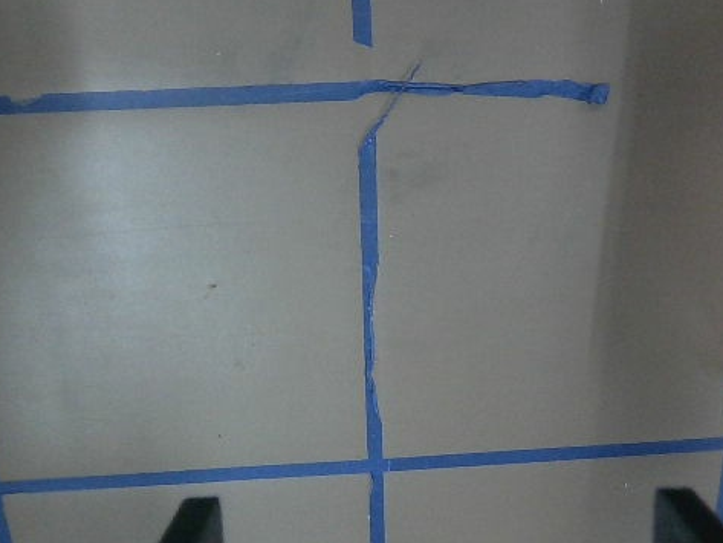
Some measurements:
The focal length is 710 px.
> Which of these is closer to the viewer: the spot at (544,477) or the spot at (642,124)?
A: the spot at (642,124)
B: the spot at (544,477)
A
> Distance of the spot at (6,196) from the lens?
A: 628 mm
B: 396 mm
B
> How far does the spot at (254,16) lie from the point of view of this shot?
A: 78 mm
B: 369 mm
C: 170 mm
D: 36 mm
B
> Does the spot at (422,54) sit beyond the 700 mm mark from the camera?
A: No
B: Yes
A
> How much distance lies between the spot at (6,196) and the spot at (544,477), point to point?
A: 186 mm
B: 367 mm
B
> What is the distance between the camera and the spot at (544,147)?
A: 199 mm
B: 395 mm
B
> depth of the spot at (132,61)
A: 256 mm
B: 548 mm
C: 375 mm
D: 175 mm
C
> how far between the spot at (422,54) and the spot at (642,124)
A: 80 mm
B: 130 mm
B
